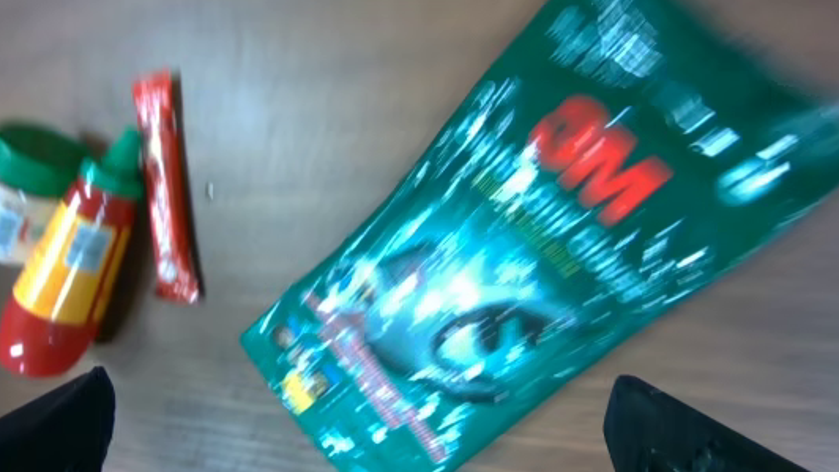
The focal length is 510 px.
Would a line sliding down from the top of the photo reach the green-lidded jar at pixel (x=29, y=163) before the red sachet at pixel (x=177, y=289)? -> yes
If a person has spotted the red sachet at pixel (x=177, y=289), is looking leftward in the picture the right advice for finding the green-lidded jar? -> yes
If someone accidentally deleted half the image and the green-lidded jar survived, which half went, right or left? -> right
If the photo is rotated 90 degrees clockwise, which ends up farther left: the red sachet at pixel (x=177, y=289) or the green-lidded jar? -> the red sachet
